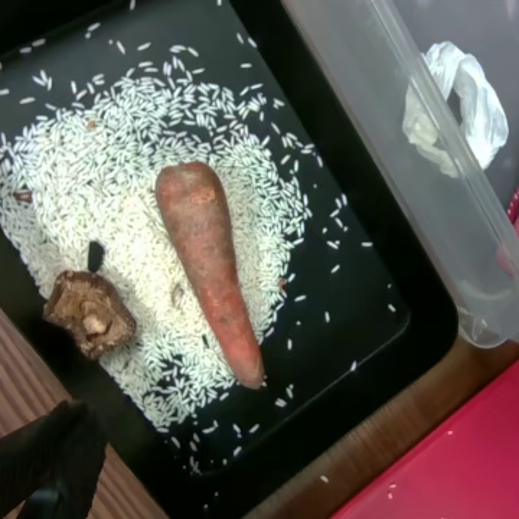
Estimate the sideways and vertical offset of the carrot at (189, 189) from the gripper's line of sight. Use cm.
left 6.6; up 0.4
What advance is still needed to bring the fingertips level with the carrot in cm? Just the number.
14.7
